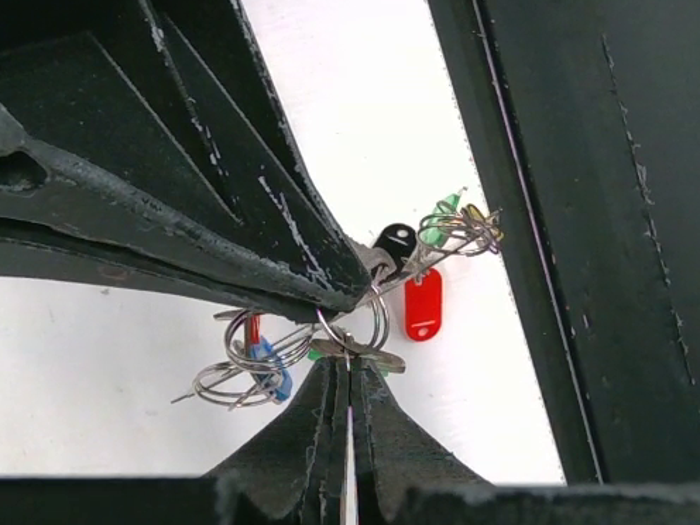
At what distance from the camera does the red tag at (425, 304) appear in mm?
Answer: 358 mm
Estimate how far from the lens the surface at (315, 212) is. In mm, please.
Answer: 144 mm
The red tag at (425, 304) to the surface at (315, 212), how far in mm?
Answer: 223 mm
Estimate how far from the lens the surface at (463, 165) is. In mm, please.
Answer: 362 mm
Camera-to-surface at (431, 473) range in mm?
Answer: 78 mm
